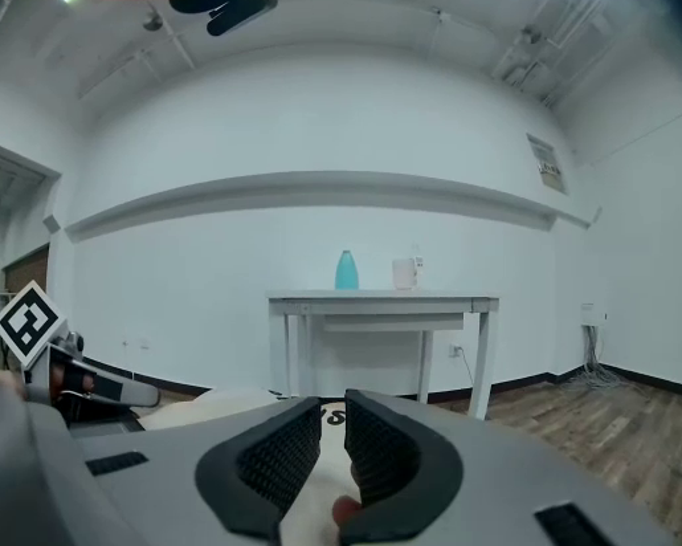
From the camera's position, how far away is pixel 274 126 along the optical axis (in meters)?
1.161

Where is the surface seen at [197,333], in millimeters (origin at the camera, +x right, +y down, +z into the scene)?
(-987, 397, 1152)

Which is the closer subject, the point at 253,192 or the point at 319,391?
the point at 319,391

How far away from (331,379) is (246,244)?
39.72 inches

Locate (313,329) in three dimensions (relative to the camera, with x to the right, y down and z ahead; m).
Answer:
(-0.163, 0.330, 1.133)

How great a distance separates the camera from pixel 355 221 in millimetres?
1250

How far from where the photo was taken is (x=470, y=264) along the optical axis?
4.080 feet

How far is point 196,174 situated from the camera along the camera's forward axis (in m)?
1.119

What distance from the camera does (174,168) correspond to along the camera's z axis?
3.682 feet

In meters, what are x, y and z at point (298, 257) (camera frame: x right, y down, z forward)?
(-0.260, -0.096, 1.218)

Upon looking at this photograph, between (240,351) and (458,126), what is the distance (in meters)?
2.199

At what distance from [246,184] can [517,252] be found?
6.537 ft

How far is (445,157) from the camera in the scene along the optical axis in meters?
1.169

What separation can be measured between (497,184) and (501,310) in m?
0.880

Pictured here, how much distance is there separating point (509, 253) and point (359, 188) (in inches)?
46.82

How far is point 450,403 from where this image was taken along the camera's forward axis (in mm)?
1085

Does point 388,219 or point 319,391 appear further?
point 388,219

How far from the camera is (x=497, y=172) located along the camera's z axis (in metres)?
1.170

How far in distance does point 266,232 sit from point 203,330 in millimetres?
797

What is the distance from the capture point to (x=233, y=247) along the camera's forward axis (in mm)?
1216
